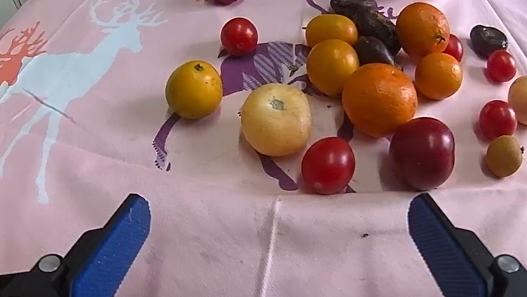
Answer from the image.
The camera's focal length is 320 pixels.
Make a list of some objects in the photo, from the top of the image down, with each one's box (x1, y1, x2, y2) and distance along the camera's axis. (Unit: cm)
- orange fruit: [396, 2, 450, 61], 21.1 cm
- orange fruit: [305, 13, 358, 48], 22.7 cm
- red tomato: [220, 17, 258, 56], 23.1 cm
- red tomato: [444, 34, 463, 62], 23.1 cm
- small brown kiwi: [354, 36, 396, 66], 20.7 cm
- orange fruit: [306, 39, 359, 97], 20.0 cm
- red tomato: [487, 50, 516, 83], 22.5 cm
- orange fruit: [414, 53, 462, 100], 20.1 cm
- pale yellow round fruit: [165, 61, 223, 120], 18.2 cm
- orange fruit: [342, 63, 418, 137], 17.1 cm
- pale yellow round fruit: [240, 84, 311, 157], 16.8 cm
- red tomato: [478, 100, 517, 141], 18.2 cm
- red tomato: [301, 137, 355, 195], 15.7 cm

